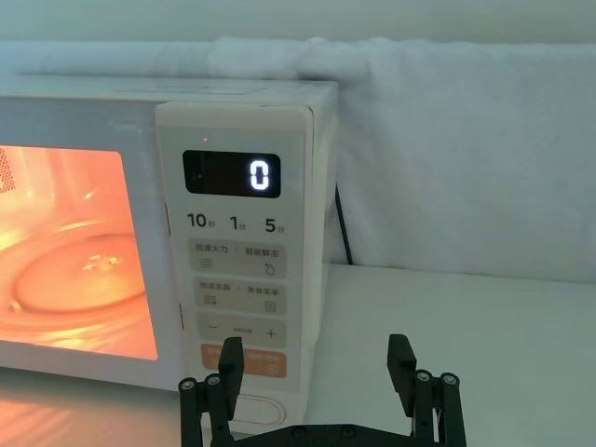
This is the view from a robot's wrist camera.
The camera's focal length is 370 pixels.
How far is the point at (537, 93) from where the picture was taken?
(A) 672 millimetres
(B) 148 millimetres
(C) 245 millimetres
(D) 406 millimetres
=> D
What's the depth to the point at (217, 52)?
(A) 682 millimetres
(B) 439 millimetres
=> B
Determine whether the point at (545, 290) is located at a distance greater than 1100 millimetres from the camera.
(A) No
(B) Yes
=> A
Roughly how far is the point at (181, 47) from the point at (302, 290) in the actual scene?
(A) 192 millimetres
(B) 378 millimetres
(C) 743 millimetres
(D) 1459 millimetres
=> B
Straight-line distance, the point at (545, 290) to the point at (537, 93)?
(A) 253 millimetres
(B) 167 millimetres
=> A
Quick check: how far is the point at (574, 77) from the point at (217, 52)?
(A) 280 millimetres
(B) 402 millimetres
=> B
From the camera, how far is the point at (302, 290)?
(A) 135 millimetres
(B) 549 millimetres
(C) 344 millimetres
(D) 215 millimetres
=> D
